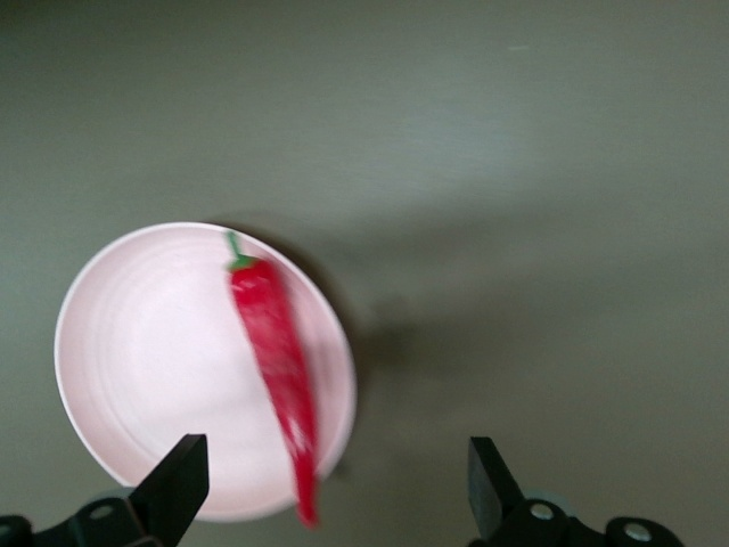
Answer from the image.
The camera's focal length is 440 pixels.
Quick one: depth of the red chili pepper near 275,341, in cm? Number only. 26
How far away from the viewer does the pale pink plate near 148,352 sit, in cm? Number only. 29
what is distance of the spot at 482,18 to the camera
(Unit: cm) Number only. 24
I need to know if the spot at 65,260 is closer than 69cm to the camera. Yes
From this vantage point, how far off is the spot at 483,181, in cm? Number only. 26
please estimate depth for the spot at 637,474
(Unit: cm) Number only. 28
